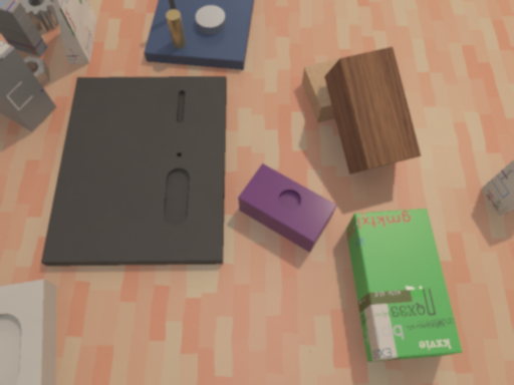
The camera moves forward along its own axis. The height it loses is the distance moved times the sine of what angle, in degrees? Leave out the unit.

66

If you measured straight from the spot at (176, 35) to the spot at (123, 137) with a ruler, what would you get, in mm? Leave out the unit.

108

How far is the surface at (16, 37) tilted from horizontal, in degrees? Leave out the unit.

90

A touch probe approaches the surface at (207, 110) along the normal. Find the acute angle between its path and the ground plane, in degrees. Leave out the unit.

90

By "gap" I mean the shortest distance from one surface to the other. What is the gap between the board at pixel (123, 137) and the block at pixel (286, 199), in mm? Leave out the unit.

12

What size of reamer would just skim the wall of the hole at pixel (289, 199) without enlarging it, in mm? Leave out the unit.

18

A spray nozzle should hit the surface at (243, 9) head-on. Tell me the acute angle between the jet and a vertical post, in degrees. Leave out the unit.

0

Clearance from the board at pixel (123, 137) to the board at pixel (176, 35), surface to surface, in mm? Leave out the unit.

17

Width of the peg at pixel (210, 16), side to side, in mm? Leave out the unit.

28

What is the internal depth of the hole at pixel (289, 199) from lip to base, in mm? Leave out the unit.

5

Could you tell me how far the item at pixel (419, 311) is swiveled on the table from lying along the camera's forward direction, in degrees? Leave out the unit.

4

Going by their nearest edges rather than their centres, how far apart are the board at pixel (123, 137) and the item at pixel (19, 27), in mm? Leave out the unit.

55

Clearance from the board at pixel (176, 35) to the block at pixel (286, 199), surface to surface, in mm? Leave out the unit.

118

